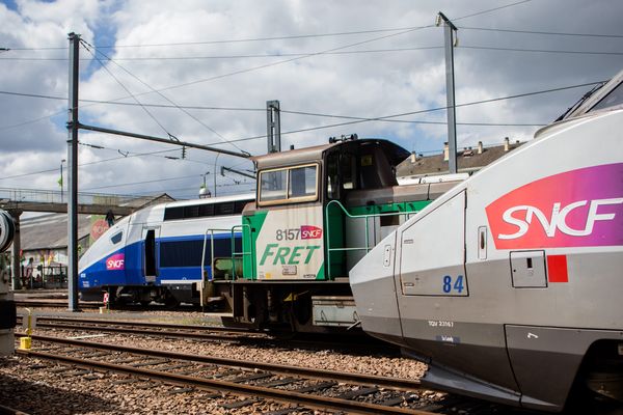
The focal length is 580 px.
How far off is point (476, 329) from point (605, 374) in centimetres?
88

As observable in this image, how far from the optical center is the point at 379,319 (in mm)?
5059

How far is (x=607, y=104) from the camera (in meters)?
4.04

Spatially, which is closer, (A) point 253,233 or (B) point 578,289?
(B) point 578,289

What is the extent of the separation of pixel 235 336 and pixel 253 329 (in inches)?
16.0

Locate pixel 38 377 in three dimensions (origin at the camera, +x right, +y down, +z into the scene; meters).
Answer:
(-3.86, 2.40, 8.26)

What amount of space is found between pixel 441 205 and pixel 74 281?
17112 millimetres

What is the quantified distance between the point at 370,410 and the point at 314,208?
4.31m

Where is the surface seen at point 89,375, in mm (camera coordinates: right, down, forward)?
(-3152, 2384, 8297)

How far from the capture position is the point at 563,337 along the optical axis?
3.70m

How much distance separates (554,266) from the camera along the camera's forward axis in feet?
12.1

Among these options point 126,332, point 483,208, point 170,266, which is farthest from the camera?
point 170,266

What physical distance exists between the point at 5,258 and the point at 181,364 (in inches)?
132

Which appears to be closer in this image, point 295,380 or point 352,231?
point 295,380

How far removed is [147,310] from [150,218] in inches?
125

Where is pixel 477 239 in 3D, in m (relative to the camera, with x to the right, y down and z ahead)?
(1.18, 0.23, 4.16)

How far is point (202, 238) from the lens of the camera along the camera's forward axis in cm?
1836

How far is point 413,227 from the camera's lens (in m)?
4.73

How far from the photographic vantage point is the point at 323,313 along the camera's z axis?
30.6 feet

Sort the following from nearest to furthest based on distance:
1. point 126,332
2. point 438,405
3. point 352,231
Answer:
point 438,405 < point 352,231 < point 126,332

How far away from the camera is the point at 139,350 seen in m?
9.97

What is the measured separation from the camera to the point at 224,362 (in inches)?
345

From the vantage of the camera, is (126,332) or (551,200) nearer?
(551,200)
